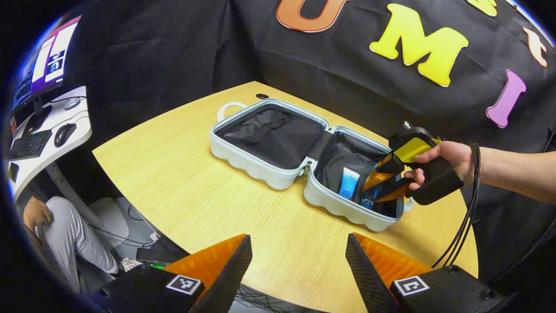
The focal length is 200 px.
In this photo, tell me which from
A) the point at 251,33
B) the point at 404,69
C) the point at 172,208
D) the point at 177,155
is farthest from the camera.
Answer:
the point at 251,33

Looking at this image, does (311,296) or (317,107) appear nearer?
(311,296)

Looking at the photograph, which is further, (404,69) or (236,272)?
(404,69)

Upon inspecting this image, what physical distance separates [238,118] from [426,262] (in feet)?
1.964

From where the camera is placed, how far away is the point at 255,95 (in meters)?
0.720

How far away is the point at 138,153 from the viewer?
0.356 metres

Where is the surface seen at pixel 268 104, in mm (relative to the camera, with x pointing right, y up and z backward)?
(-31, 177, -564)

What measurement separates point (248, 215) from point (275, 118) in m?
0.320

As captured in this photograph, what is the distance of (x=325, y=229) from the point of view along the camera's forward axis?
334mm

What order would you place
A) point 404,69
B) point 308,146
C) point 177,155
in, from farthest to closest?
point 404,69, point 308,146, point 177,155

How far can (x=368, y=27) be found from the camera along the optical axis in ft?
1.652

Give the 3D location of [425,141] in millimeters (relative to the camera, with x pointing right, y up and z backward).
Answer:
(234, 27, -242)

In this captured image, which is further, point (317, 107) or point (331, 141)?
point (317, 107)

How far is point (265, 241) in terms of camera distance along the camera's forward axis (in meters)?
0.289

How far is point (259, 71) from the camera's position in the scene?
31.27 inches

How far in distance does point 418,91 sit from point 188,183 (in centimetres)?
80.0

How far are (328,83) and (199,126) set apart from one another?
0.516m

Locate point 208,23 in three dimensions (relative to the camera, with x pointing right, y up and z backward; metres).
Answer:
(-0.340, 0.667, -0.629)

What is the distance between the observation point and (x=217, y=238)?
0.272 m

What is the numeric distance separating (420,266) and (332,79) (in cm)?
75.2

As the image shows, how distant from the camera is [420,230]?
0.361m

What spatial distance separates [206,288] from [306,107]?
0.764 meters

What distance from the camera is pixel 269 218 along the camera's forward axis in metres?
0.329
